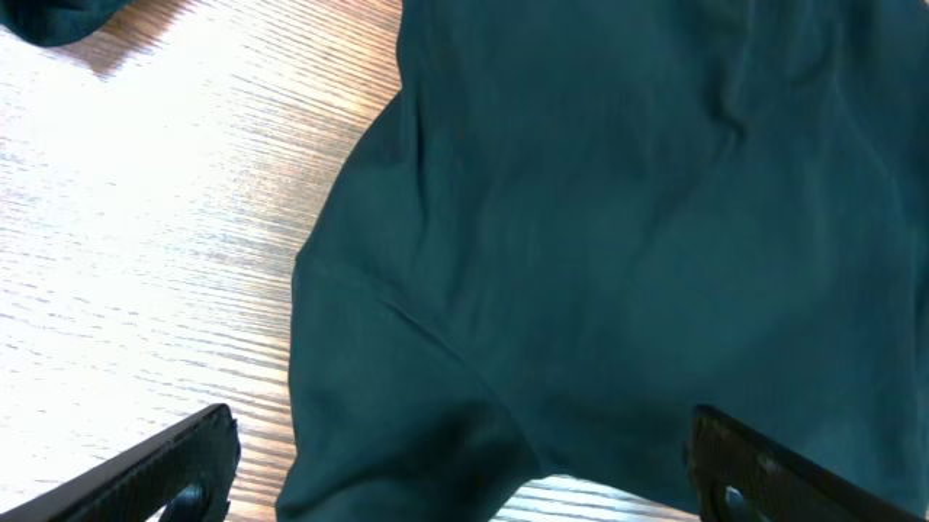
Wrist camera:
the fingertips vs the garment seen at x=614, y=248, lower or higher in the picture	lower
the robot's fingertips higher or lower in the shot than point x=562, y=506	higher
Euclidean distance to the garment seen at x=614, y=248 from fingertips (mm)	216
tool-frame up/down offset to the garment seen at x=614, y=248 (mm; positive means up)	-47
